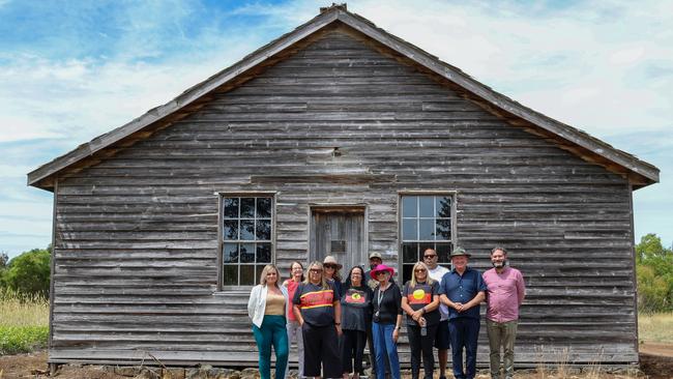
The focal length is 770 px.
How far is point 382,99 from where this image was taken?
13.5 m

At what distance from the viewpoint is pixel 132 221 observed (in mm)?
13516

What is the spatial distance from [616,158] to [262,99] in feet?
19.8

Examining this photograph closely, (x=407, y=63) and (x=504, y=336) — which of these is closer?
(x=504, y=336)

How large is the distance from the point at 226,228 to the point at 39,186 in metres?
3.42

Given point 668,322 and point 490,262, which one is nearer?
point 490,262

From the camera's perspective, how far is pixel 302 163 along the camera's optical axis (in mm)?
13328

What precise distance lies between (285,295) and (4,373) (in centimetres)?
628

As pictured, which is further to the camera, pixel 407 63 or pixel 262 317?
pixel 407 63

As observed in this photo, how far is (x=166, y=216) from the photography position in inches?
530

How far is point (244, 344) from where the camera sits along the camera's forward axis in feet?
43.2

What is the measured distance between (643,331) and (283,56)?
17228mm

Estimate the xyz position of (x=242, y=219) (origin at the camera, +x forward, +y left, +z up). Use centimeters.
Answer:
(1342, 162, -51)

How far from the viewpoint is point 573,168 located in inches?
518

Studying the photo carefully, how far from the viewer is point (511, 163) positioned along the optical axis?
43.3 ft

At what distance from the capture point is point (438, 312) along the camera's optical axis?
1036 cm

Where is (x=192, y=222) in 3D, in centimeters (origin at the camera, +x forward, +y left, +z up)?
(1340, 250, -56)

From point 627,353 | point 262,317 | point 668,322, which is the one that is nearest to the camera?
point 262,317

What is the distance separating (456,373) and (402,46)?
5638 millimetres

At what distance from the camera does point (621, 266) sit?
13.0 m

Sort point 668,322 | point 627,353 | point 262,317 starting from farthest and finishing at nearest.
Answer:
point 668,322, point 627,353, point 262,317

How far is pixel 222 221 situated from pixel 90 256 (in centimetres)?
241

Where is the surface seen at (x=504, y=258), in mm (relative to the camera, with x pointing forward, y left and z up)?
(10570, -2298, -940)
